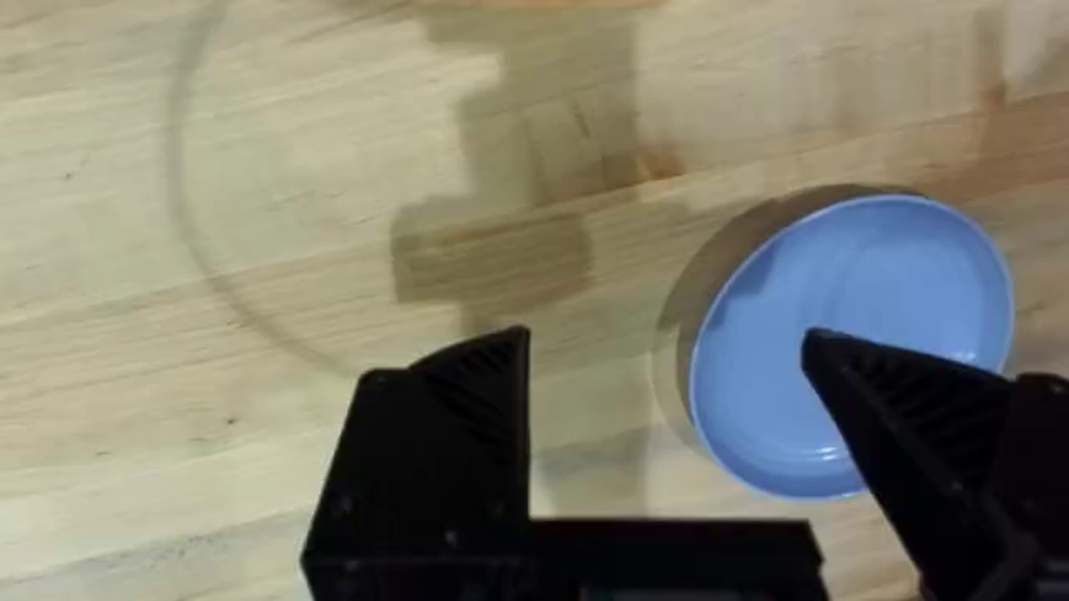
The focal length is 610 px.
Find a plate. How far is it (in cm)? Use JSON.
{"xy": [852, 318], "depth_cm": 33.5}
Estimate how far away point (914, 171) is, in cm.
32.1
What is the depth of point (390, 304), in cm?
31.3
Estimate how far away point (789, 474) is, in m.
0.353
